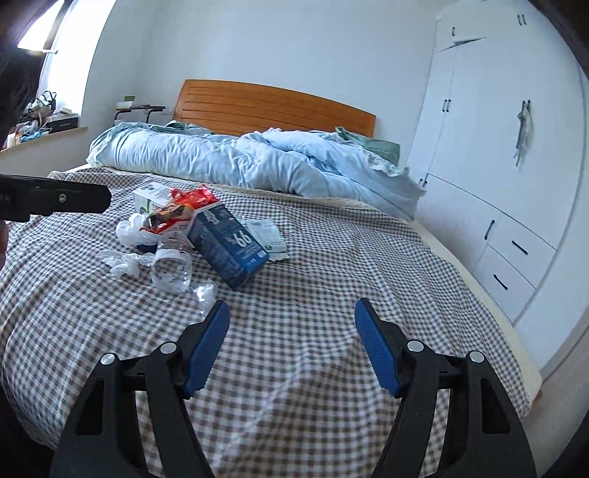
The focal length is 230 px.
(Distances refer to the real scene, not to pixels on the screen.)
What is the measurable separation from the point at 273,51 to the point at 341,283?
80.89 inches

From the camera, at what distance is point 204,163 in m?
0.724

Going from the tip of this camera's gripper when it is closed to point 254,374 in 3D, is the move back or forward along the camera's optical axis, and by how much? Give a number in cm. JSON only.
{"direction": "forward", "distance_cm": 9.3}

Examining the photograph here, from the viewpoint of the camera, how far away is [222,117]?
165.8 cm

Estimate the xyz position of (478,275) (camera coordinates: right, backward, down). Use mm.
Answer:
(1042, -950, 180)

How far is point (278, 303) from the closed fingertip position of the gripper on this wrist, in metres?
0.230

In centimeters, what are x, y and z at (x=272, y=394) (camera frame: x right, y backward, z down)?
(-2.2, -20.2, 16.0)

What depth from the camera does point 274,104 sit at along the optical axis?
5.419ft

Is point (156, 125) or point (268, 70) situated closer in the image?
point (156, 125)

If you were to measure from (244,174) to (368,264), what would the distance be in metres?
0.488

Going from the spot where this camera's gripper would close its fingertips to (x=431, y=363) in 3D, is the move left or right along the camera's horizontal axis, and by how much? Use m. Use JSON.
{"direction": "right", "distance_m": 0.048}

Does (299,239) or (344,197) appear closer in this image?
(299,239)

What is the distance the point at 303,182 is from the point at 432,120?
1.698 metres

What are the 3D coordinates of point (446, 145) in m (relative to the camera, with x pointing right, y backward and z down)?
(1.190, -1.344, -0.769)

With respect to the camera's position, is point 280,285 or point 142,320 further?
point 280,285

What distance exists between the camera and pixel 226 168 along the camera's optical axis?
0.725 metres

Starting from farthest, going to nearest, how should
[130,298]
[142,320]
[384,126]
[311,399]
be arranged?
[384,126] > [130,298] > [142,320] > [311,399]

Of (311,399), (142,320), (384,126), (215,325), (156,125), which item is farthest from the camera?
(384,126)

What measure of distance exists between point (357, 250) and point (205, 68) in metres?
2.074

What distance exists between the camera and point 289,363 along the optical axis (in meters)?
0.250

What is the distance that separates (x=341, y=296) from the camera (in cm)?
39.7

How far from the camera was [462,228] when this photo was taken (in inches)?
44.76

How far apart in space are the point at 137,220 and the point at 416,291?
601 mm

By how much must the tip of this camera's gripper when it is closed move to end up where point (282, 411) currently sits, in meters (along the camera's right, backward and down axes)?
(-0.011, -0.047, 0.126)

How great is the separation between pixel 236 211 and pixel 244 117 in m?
1.452

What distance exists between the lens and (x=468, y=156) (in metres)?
1.093

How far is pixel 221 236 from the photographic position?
32.7cm
